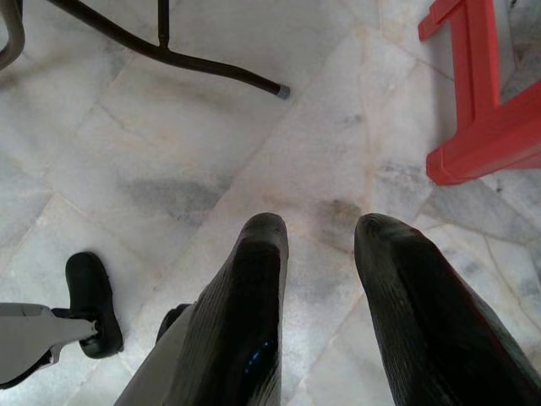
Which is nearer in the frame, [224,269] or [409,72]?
[224,269]

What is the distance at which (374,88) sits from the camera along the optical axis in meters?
0.687

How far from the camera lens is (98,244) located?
2.156 ft

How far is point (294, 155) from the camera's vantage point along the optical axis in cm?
67.3

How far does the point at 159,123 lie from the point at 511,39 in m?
0.740

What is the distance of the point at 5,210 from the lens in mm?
671

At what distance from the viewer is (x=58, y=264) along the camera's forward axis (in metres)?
0.655

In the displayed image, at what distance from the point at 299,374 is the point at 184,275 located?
284 millimetres

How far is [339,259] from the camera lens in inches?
25.66

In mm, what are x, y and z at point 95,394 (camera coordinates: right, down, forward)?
(-327, 361, 629)

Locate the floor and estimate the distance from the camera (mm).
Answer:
(253,151), 674 mm

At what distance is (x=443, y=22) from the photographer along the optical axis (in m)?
0.627

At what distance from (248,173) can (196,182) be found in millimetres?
104

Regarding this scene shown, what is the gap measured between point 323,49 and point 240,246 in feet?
2.320

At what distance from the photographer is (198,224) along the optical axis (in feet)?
2.160

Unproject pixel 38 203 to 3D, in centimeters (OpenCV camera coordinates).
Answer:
(-46.2, 0.7, 67.0)

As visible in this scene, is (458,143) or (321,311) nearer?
(458,143)

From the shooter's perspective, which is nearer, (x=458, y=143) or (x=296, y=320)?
(x=458, y=143)
